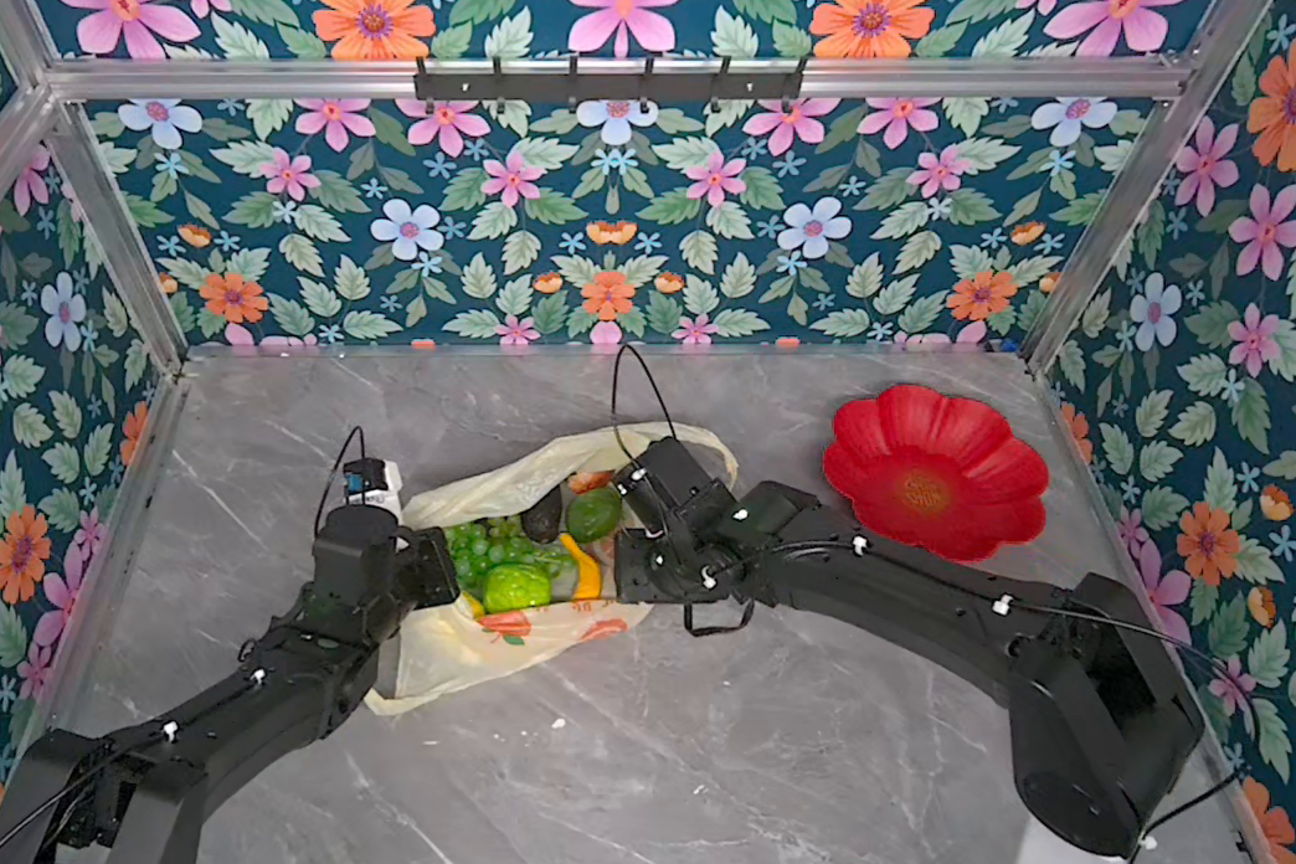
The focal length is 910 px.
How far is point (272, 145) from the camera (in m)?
1.029
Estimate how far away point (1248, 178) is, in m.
0.899
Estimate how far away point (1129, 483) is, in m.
1.094
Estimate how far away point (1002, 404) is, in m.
1.176
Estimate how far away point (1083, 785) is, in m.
0.481
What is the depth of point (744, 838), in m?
0.842
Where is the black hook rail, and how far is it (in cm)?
(574, 86), 94.4 cm
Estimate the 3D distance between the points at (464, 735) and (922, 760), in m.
0.450
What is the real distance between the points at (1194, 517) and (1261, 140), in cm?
38.9
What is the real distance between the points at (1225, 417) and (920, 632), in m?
0.619
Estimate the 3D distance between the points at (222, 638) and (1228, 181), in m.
1.144
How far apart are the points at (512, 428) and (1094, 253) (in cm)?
75.1
